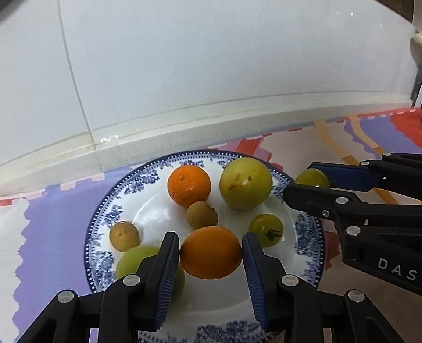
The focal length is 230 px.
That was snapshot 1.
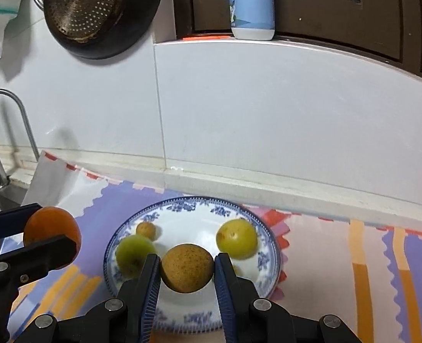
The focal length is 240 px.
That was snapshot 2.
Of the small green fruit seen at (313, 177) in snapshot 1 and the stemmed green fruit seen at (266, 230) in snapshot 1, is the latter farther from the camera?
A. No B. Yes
B. Yes
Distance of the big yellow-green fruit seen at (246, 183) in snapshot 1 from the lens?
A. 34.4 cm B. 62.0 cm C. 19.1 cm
C. 19.1 cm
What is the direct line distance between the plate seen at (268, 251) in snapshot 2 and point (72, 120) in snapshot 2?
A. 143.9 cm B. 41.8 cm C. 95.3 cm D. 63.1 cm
B. 41.8 cm
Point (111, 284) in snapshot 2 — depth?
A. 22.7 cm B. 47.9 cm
A. 22.7 cm
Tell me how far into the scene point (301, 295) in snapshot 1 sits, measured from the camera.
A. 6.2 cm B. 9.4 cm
A. 6.2 cm
